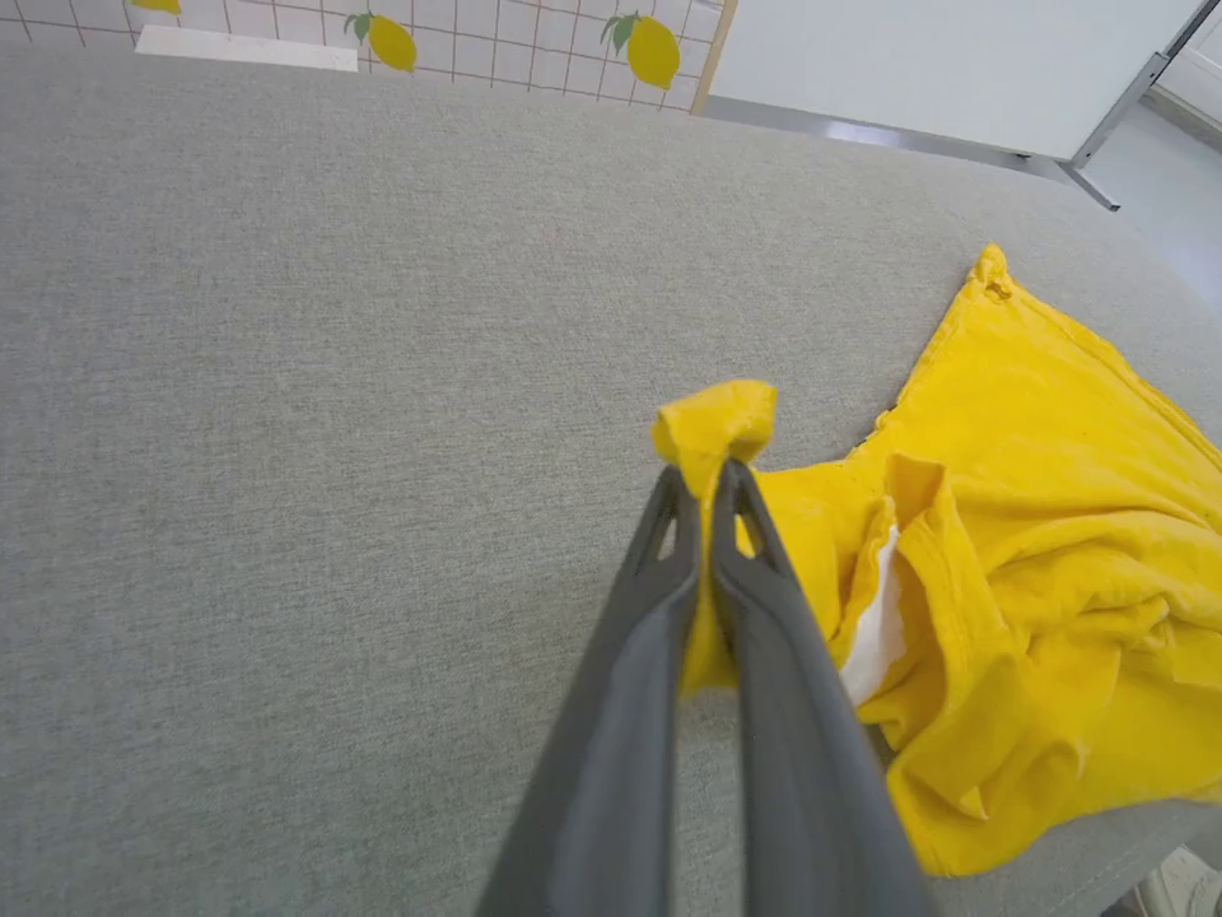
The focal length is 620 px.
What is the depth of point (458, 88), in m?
0.345
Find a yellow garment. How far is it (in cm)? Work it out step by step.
Pixel: (1096, 558)
Endpoints: (860, 446), (1215, 803)
Size in pixels = sqrt((1215 - 860)^2 + (803 - 446)^2) = 503 px
True size: about 19.8 cm
Distance from the camera = focal length * true size / size in pixels = 620 * 19.8 / 503 = 24.4 cm
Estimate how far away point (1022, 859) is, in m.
0.204
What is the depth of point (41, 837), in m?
0.130
